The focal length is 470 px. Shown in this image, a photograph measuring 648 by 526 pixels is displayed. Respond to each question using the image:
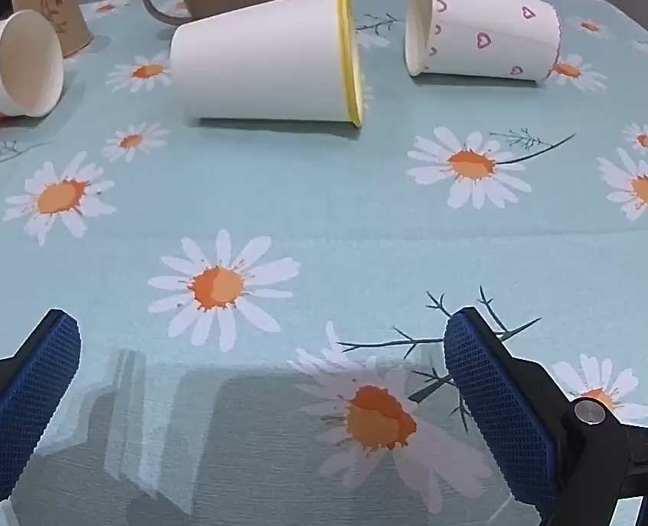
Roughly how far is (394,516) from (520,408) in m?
0.059

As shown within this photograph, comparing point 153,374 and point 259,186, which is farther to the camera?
point 259,186

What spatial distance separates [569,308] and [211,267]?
13.7 cm

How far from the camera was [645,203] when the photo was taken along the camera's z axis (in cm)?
19.5

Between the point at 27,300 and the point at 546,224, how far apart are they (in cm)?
21.8

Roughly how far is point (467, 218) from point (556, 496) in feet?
0.469

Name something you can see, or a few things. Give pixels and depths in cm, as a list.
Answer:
- yellow-rimmed paper cup [269, 62]: 19.8 cm

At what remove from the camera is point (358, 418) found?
0.137 meters

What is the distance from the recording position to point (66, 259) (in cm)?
17.6

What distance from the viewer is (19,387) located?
75mm

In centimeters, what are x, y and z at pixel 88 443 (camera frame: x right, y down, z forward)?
(-7.0, 5.9, 12.6)

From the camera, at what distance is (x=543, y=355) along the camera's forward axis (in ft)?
0.486

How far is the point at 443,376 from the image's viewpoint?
0.477ft

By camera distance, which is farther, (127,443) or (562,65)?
(562,65)

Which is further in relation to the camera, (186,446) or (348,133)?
(348,133)

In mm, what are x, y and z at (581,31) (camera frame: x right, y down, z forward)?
(243, -194, 342)

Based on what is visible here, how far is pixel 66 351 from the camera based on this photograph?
0.097m

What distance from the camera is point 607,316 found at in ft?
0.511
